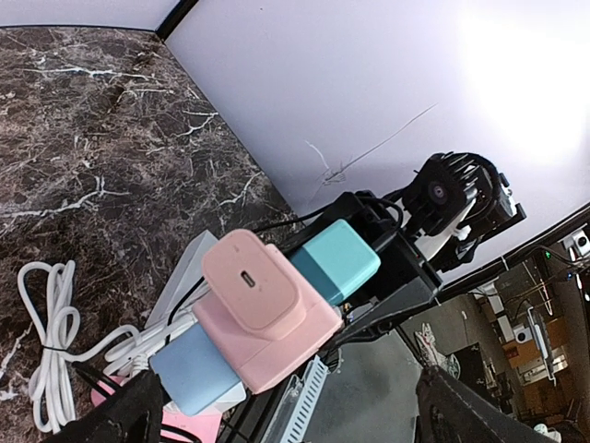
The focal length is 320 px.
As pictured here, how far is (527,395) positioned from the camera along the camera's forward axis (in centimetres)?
267.4

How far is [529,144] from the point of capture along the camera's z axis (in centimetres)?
56.0

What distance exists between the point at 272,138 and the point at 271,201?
0.597 ft

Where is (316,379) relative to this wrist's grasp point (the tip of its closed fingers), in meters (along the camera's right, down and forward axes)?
(0.048, 0.215, 0.404)

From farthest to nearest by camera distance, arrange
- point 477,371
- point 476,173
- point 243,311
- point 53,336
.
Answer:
point 477,371, point 53,336, point 476,173, point 243,311

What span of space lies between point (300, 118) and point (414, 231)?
56.9 centimetres

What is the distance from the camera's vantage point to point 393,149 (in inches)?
26.88

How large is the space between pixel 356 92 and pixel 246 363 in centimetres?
64.8

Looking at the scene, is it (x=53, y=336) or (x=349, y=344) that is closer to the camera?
(x=53, y=336)

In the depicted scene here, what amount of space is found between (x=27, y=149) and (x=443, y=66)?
759 mm

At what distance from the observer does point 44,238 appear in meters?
0.28

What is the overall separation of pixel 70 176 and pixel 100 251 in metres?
0.11

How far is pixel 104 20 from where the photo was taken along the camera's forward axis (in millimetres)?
525

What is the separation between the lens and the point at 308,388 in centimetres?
47.2

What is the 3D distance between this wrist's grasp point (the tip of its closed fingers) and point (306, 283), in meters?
0.07

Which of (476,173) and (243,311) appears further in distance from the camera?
(476,173)

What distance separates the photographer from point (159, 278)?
0.38 metres

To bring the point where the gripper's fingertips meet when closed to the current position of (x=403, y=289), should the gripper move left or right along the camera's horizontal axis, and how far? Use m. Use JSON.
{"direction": "right", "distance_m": 0.073}

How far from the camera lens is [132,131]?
46.2cm

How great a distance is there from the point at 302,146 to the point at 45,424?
2.361ft

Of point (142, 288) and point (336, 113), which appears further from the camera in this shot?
point (336, 113)

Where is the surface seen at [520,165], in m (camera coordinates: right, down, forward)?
(0.538, -0.131, 0.585)

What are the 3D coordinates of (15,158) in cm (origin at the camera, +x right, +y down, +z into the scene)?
(-33.3, -7.9, 28.2)

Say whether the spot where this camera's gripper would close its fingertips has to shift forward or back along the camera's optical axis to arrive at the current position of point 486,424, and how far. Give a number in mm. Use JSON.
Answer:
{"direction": "back", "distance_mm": 36}

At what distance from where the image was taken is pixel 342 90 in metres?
0.67

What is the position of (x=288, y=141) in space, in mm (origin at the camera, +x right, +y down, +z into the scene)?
(2, -197, 756)

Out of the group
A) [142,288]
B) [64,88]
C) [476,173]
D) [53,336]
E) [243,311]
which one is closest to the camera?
[243,311]
